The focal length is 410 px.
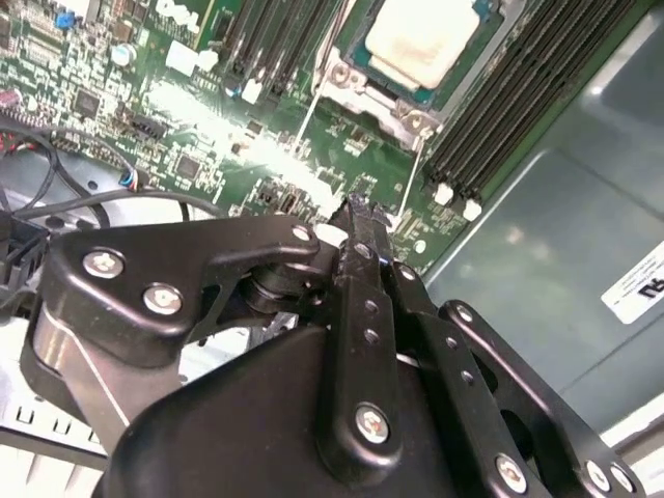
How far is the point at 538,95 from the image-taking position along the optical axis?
0.215 m

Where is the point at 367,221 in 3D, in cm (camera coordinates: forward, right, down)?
(15.5, 1.4, -1.0)

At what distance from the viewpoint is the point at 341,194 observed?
24.3cm

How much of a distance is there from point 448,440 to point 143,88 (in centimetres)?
21.4

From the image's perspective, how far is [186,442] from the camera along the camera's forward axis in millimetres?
53

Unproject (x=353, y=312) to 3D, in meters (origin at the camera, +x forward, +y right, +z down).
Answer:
(0.087, 0.005, 0.014)

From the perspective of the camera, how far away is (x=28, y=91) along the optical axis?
20.9 cm

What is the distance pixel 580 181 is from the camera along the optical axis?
0.629ft

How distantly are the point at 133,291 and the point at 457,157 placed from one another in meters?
0.200

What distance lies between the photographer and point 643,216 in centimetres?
15.6

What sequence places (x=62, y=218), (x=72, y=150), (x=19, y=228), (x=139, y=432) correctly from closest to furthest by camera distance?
(x=139, y=432) < (x=19, y=228) < (x=72, y=150) < (x=62, y=218)

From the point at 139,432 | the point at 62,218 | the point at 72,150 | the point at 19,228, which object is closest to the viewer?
the point at 139,432

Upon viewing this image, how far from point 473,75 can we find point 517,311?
0.392ft

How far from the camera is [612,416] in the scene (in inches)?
4.98

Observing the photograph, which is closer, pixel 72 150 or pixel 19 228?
pixel 19 228

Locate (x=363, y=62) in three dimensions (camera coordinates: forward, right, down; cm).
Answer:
(20.1, 1.6, -9.0)

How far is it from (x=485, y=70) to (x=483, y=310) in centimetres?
12.3

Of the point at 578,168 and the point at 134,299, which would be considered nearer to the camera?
the point at 134,299

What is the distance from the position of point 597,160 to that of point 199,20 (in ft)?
0.647

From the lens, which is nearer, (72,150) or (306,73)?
(306,73)

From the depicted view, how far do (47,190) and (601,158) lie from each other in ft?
0.937

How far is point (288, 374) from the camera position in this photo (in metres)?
0.071

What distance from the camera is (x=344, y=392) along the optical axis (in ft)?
0.213
